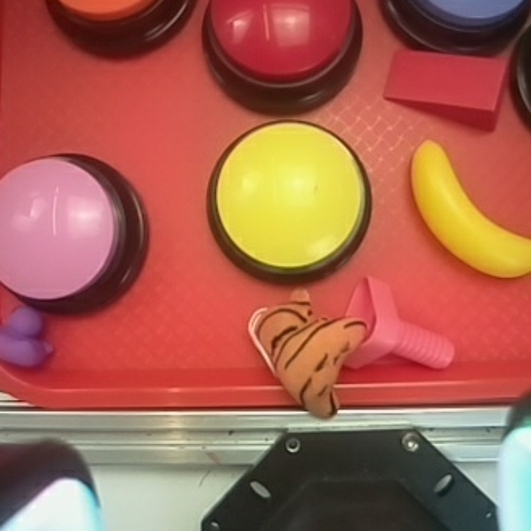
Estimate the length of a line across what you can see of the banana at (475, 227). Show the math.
True span ≈ 8.1 cm
Edges: (410, 168), (526, 273)
Apparent span = √((526 - 410)² + (273 - 168)²) = 156 px
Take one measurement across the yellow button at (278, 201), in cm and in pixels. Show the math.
True span ≈ 7.9 cm
Edges: (210, 201), (370, 201)
Apparent span = 370 - 210 = 160 px
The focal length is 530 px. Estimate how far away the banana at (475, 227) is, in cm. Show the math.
Distance from the camera = focal length · true span / apparent span = 530 · 8.1 / 156 = 27.5 cm
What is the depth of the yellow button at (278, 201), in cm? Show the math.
Distance from the camera = focal length · true span / apparent span = 530 · 7.9 / 160 = 26.2 cm
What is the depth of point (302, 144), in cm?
25.6
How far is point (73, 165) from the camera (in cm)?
26.0
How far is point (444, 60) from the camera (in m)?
0.278
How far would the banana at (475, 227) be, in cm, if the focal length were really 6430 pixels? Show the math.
Distance from the camera = focal length · true span / apparent span = 6430 · 8.1 / 156 = 333.9 cm
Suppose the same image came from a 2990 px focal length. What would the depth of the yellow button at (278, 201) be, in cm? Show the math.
Distance from the camera = focal length · true span / apparent span = 2990 · 7.9 / 160 = 147.6 cm
